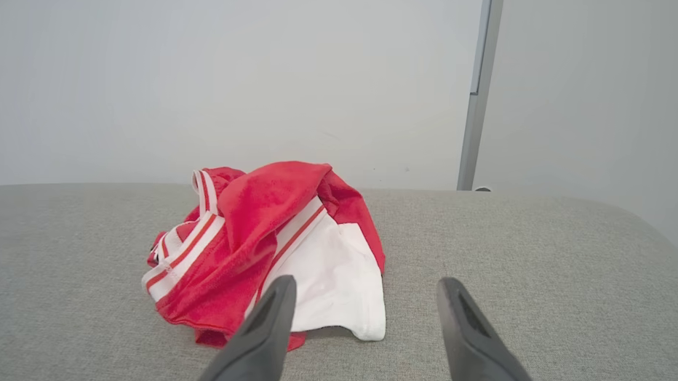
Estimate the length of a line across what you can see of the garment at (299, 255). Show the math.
Physical span ≈ 19.5 cm
Edge pixels: (149, 257), (383, 254)
Span in the image = √((383 − 149)² + (257 − 254)²) = 234 px
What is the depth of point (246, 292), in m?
0.25
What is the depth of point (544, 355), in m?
0.26
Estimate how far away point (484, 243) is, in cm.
37.6
